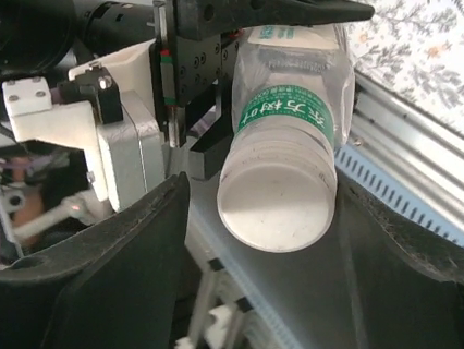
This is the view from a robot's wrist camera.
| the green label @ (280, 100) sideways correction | right by 7mm |
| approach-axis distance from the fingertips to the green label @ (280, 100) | 41mm |
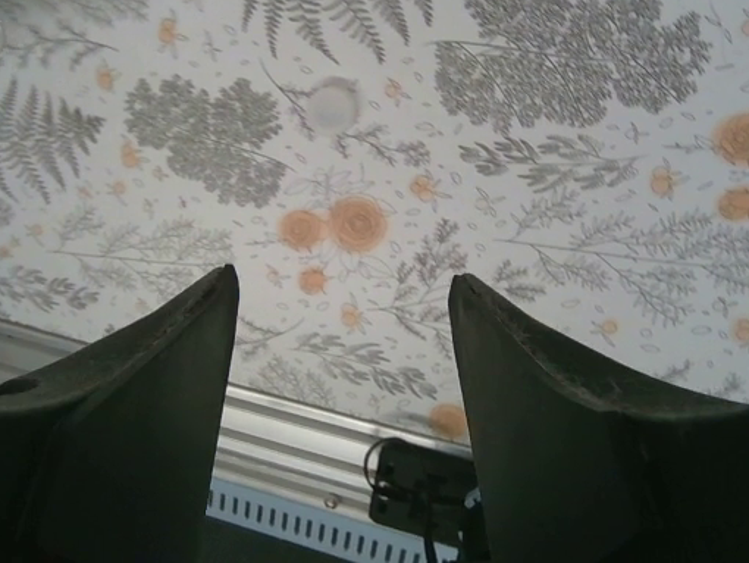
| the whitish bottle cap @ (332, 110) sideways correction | left by 11mm |
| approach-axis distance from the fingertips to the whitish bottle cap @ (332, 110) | 217mm |
